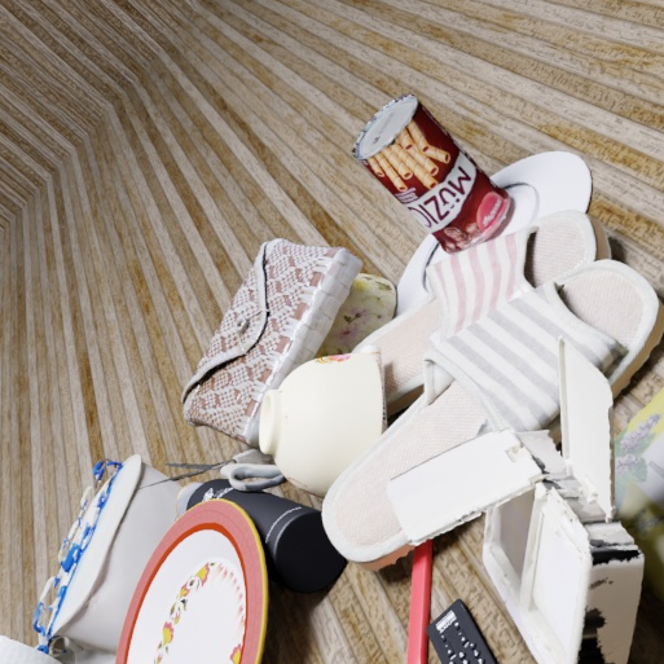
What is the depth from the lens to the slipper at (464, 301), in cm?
90.4
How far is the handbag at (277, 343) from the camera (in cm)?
101.0
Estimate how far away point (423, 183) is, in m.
0.938
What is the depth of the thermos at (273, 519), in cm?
95.3
